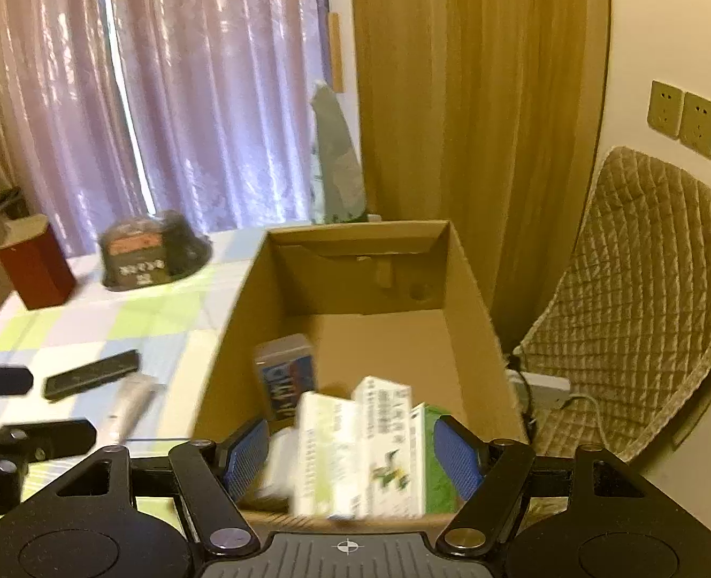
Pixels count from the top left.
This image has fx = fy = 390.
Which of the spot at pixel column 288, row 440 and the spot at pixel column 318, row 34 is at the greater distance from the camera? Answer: spot at pixel column 318, row 34
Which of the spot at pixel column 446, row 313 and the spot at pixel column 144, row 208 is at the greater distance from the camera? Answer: spot at pixel column 144, row 208
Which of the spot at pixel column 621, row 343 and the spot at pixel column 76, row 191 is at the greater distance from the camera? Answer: spot at pixel column 76, row 191
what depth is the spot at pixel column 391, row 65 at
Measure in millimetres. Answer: 605
